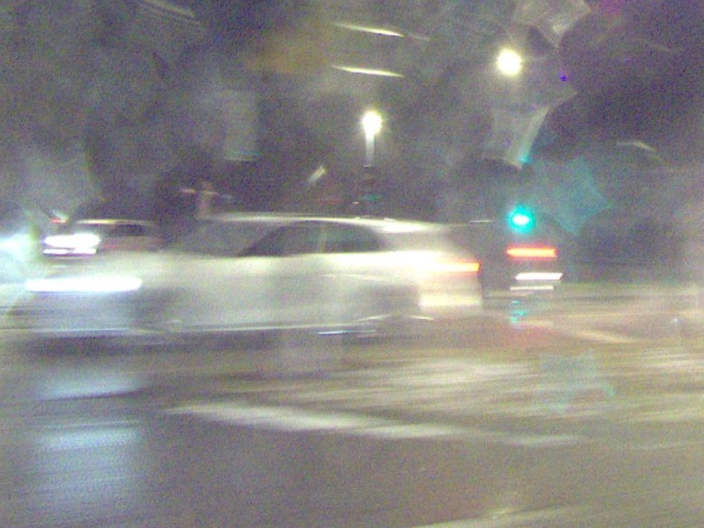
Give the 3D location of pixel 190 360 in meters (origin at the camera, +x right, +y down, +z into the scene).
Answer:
(-1.50, 0.86, 9.19)

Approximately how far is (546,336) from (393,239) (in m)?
2.21

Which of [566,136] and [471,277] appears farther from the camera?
[566,136]

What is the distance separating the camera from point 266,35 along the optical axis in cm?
828

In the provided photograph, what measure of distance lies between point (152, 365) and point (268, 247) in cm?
166

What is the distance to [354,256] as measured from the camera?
10802 mm

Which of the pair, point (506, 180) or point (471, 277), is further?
point (506, 180)

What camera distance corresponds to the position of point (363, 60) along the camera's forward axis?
7.80 m

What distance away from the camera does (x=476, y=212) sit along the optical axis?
4150cm

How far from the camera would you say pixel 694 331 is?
10449 mm

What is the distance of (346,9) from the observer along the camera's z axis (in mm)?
7733

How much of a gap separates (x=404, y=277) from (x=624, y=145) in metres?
13.4

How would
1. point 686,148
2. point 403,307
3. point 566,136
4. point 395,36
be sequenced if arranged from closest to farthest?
1. point 395,36
2. point 403,307
3. point 686,148
4. point 566,136

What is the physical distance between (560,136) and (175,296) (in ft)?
108

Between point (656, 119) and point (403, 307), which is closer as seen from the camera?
point (403, 307)

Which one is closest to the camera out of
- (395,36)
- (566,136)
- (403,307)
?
(395,36)

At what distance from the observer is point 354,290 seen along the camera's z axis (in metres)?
10.8

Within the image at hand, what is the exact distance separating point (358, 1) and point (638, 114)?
53.5 ft

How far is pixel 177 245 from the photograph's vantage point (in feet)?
34.0

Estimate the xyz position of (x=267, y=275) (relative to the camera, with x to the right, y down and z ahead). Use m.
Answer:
(-0.90, 0.11, 10.40)

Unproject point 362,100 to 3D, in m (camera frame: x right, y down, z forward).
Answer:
(0.09, -1.29, 7.80)

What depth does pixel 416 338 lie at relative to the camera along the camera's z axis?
9.00 metres

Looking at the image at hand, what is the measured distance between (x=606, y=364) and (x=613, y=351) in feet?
2.26
